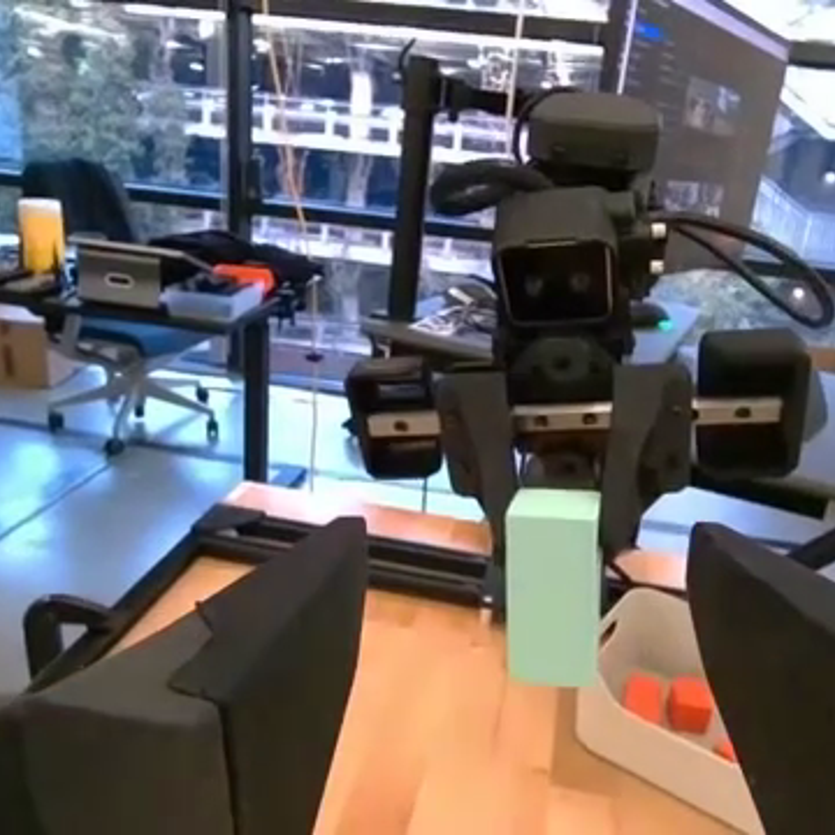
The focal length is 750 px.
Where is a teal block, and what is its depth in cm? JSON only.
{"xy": [550, 513], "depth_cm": 24.7}
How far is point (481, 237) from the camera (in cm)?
334.0
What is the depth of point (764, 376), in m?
0.299
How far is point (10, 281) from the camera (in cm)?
205.9
